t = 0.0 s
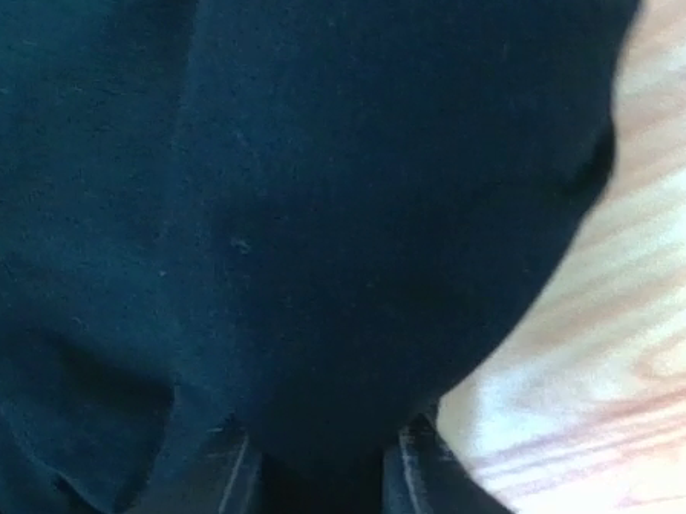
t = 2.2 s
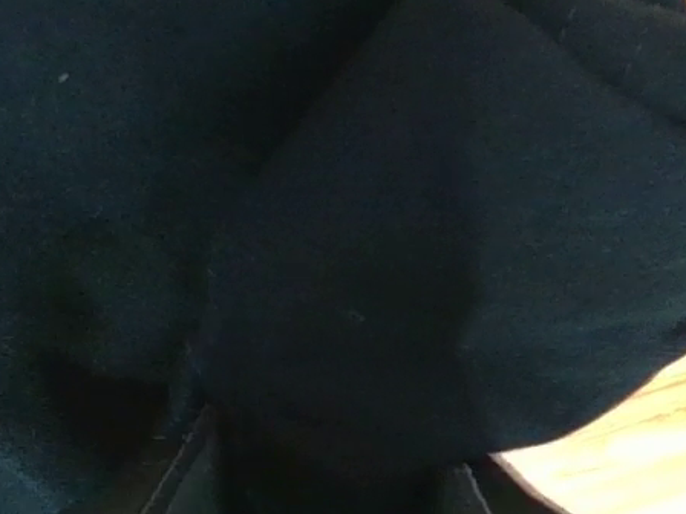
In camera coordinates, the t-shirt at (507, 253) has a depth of 5 inches.
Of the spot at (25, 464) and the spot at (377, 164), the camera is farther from the spot at (25, 464).
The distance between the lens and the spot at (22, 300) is 6 inches.
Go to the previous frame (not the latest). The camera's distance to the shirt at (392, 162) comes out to 5 inches.
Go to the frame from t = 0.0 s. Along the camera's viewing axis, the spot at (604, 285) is 6 inches out.
